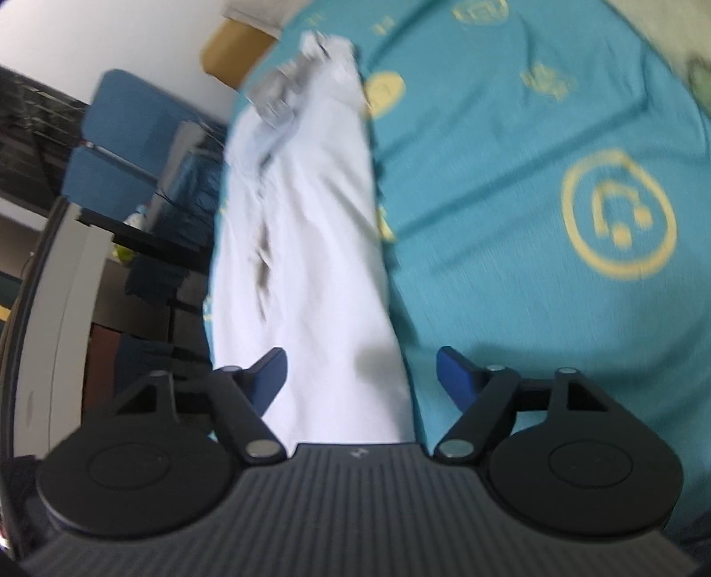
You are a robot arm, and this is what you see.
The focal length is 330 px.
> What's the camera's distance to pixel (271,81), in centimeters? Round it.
40 cm
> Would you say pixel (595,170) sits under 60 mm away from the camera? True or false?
false
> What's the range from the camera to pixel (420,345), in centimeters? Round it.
20 cm
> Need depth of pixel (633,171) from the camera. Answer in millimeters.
138 mm
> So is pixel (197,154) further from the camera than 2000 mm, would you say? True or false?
false
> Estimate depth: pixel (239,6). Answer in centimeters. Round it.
72 cm
